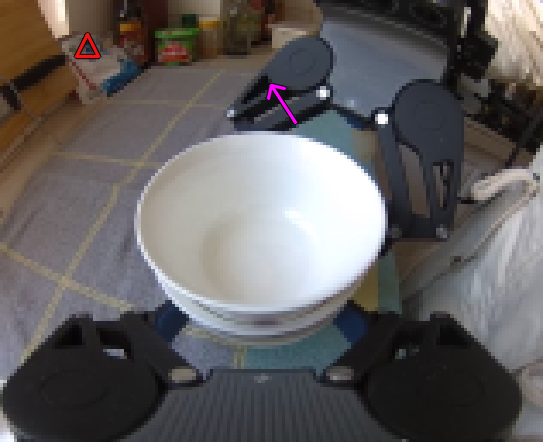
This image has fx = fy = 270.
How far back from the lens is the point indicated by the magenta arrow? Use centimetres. 17.0 cm
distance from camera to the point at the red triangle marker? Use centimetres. 33.1 cm
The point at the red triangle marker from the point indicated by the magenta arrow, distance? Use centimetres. 44.9 cm
